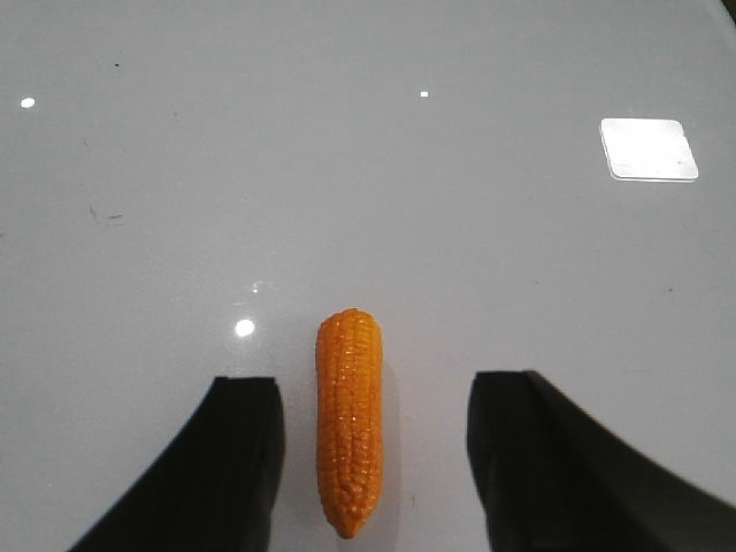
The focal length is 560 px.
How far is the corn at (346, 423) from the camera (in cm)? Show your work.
True span ~ 3.7 cm
Edge pixels: (317, 423), (381, 423)
Apparent span = 381 - 317 = 64 px
Distance from the camera = focal length * true span / apparent span = 560 * 3.7 / 64 = 32.4 cm
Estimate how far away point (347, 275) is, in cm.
44.0
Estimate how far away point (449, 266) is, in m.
0.44
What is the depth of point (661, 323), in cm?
41.0
